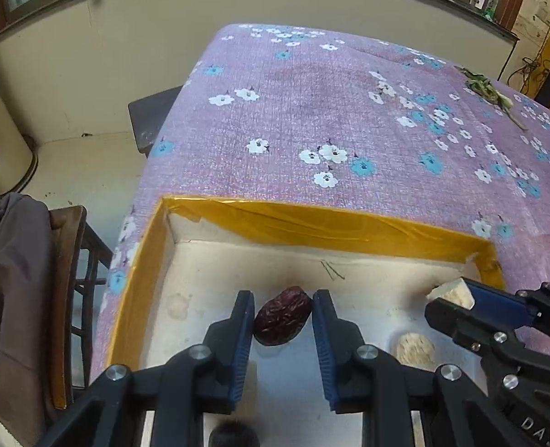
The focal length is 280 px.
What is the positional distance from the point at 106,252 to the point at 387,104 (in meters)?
0.704

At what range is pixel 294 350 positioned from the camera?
0.149 m

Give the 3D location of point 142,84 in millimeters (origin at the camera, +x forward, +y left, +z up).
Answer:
(1098, 627, 656)

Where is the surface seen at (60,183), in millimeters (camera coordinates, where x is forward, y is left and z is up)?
(1158, 1138, 216)

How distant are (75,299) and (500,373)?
69.5 centimetres

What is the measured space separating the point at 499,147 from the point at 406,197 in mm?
229

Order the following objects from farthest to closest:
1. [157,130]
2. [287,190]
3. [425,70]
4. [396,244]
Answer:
[157,130]
[425,70]
[287,190]
[396,244]

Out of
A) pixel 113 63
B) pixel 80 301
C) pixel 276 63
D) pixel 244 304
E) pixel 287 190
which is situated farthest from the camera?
pixel 113 63

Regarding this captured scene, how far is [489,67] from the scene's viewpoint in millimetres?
923

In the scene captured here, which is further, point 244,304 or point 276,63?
point 276,63

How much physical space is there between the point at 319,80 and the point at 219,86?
120mm

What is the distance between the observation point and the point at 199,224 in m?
0.163

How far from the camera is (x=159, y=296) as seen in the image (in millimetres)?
154

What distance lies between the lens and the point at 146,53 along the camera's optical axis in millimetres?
961

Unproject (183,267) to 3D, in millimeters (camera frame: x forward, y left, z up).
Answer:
(168, 58, -27)

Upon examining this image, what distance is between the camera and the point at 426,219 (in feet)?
0.702

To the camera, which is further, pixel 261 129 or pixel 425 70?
pixel 425 70

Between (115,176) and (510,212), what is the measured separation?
1429mm

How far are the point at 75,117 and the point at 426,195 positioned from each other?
168.7cm

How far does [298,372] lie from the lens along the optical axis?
0.142 metres

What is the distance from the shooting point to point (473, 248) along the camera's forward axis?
0.543 feet

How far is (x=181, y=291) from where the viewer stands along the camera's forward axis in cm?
16.0

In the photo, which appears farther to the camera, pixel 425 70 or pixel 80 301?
pixel 80 301
